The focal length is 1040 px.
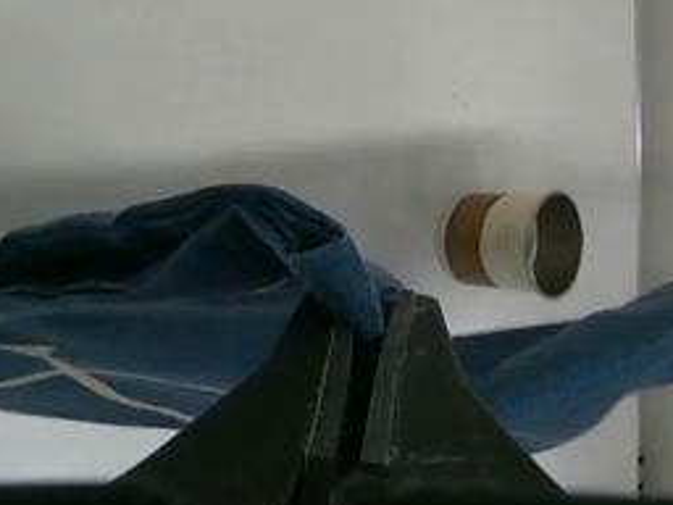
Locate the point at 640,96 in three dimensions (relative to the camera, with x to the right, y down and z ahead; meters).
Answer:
(0.299, -0.154, 0.991)

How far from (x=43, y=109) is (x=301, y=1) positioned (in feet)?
0.635

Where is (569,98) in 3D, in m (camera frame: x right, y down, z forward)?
(0.202, -0.134, 0.882)

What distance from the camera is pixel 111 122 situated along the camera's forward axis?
54.1 cm

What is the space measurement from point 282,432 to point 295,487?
0.044 feet

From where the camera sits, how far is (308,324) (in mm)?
126

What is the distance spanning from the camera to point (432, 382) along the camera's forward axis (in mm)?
105

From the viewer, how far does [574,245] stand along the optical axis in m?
0.744

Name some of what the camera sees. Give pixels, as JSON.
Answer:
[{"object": "blue cloth", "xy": [98, 306]}]

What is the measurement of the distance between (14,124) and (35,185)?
31mm

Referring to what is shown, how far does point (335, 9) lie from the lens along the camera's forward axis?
0.659 meters

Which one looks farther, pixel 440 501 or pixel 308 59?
pixel 308 59

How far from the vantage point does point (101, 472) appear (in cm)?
55.2

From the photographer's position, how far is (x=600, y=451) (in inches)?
37.96

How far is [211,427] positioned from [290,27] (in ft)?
1.830

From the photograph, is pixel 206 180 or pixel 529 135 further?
pixel 529 135

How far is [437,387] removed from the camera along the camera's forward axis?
104mm

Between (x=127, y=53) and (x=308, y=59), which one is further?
(x=308, y=59)
